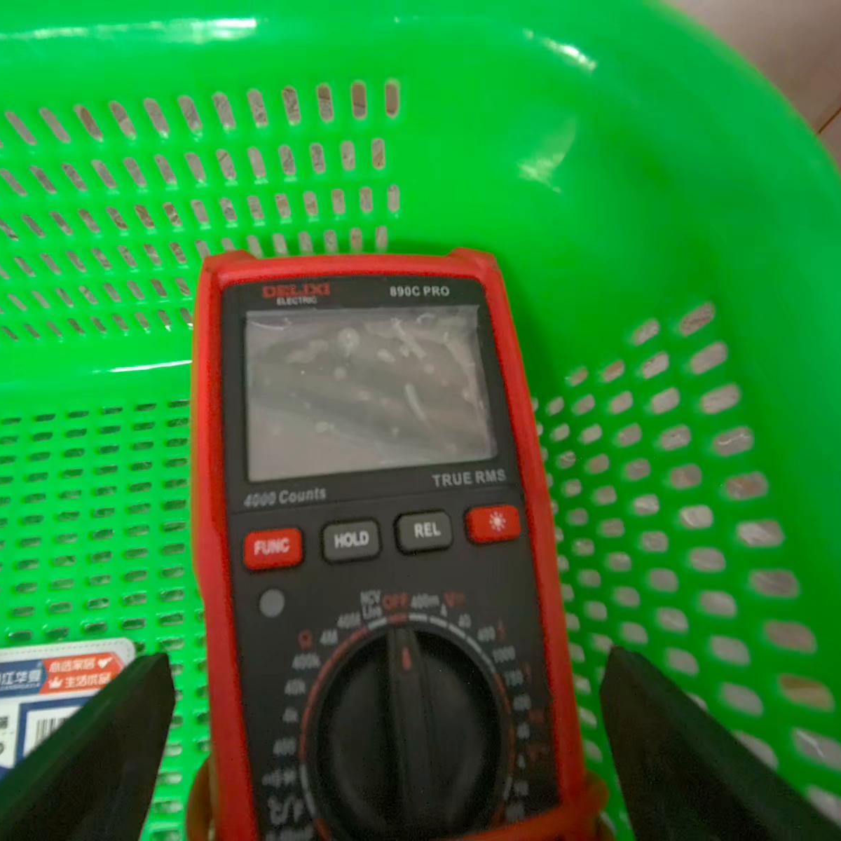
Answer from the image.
For the fingers to point straight at the basket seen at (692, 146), how much horizontal and vertical travel is needed, in cm? Tell me briefly.
Answer: About 5.1 cm to the right and 9.0 cm up.
Forward gap along the approach axis between gripper tips and the basket, in cm? Tell me briefly.
Answer: 3.0 cm forward.
How far forward of the tool tip is the red multimeter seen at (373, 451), along the tool axis, in cm? Tell me briefly.
Answer: Around 2.5 cm forward.
I'm trying to aim at the red multimeter — tell me the sideways and up/down shift. I need it in cm. Use a full sentence.
Answer: Move 0.5 cm to the left and 3.6 cm up to align with the red multimeter.
